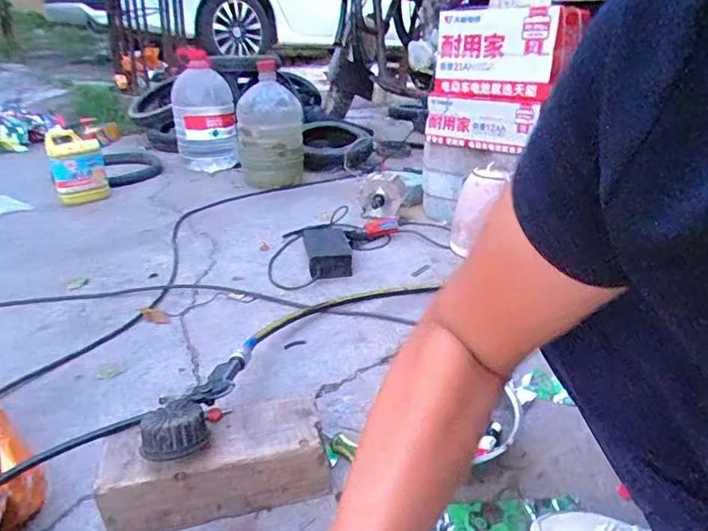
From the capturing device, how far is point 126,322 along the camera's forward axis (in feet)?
3.04

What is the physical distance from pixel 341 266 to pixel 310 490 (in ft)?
2.05

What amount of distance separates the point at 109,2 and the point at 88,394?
207.3cm

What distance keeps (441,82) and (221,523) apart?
3.892 feet

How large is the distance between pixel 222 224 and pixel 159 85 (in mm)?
1270

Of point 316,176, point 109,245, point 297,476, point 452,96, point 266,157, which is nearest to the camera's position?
point 297,476

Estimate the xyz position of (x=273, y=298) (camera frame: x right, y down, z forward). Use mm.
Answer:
(-167, 69, 1035)

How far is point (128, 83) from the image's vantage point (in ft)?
7.41

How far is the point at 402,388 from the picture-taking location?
33.6 cm

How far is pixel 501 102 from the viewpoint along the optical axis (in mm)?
1245

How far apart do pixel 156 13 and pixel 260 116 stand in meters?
1.31

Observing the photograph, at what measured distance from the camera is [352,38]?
249.8 cm

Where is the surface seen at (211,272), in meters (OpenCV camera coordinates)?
(-0.323, 0.016, 1.127)

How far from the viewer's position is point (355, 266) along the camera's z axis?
1.18 meters

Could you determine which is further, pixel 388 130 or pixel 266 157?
pixel 388 130

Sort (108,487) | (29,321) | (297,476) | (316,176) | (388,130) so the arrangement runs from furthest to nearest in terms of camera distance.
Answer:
1. (388,130)
2. (316,176)
3. (29,321)
4. (297,476)
5. (108,487)

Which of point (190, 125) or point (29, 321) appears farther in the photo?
point (190, 125)

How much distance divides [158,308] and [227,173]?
928mm

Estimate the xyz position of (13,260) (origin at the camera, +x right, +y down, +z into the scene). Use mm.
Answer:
(-732, -10, 1071)

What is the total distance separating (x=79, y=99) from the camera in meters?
2.30

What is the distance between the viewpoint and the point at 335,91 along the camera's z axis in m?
2.74

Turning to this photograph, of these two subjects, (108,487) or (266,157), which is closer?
(108,487)

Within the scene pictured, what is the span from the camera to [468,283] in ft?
1.09
